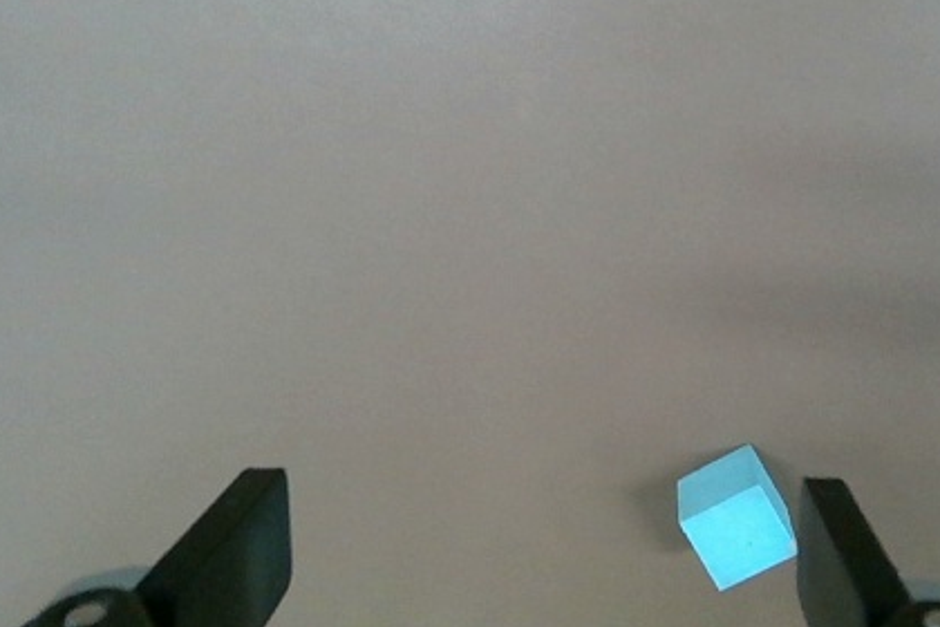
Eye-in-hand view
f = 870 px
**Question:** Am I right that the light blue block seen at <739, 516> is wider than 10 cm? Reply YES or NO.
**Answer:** NO

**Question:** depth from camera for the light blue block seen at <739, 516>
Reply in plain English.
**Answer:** The range from the camera to the light blue block seen at <739, 516> is 57.5 cm.

